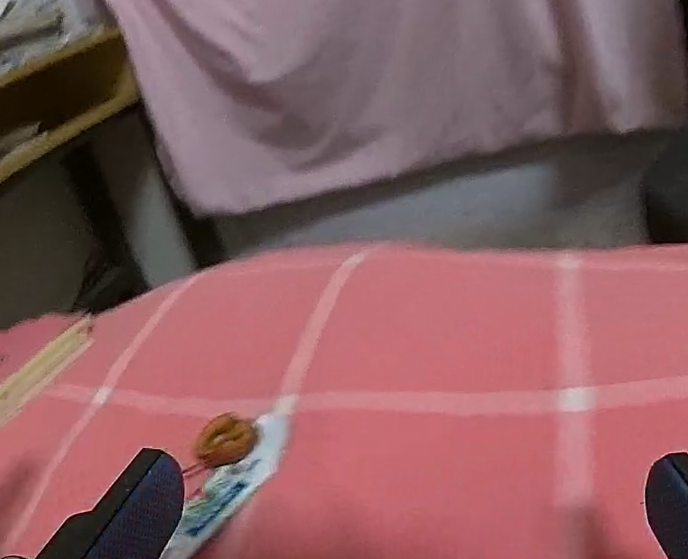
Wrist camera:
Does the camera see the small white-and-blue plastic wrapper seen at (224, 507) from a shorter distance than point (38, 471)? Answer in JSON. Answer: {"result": true}
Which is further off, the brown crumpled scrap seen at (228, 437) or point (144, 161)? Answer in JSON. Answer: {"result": "point (144, 161)"}
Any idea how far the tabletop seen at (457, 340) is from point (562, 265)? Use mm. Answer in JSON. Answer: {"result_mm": 75}
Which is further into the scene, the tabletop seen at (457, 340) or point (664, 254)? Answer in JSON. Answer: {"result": "point (664, 254)"}
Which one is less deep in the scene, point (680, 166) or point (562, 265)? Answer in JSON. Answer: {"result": "point (562, 265)"}
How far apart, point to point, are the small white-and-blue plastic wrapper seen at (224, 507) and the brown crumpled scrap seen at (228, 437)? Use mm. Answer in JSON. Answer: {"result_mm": 32}
